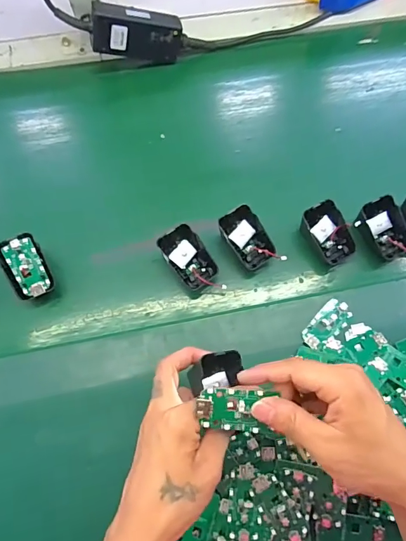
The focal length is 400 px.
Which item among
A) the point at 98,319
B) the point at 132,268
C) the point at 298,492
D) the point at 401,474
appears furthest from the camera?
the point at 132,268

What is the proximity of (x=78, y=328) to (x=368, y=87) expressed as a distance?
1.659 feet

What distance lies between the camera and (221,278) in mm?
469

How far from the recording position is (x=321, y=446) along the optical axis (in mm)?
261

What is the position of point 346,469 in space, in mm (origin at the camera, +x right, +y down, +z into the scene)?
(95, 133, 255)

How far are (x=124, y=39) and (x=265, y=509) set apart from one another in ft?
1.892

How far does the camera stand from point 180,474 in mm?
273

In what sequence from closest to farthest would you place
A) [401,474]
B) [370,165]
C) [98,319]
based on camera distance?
[401,474] < [98,319] < [370,165]

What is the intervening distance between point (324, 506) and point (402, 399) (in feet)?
0.432

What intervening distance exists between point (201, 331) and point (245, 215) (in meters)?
0.142

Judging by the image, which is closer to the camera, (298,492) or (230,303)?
(298,492)

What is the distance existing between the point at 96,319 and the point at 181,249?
0.123 metres

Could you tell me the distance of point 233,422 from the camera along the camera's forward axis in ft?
0.957

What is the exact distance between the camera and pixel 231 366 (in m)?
0.342

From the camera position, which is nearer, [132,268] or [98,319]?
[98,319]

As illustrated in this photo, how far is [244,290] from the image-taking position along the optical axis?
459 millimetres

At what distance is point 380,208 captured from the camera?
18.14 inches

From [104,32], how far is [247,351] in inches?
17.28

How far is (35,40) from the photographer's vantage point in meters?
0.600

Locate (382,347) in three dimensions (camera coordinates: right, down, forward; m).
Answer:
(0.191, 0.083, 0.412)

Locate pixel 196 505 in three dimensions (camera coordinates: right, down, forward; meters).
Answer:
(-0.004, 0.163, 0.270)

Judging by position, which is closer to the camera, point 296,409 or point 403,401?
point 296,409

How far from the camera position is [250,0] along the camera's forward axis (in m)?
0.645
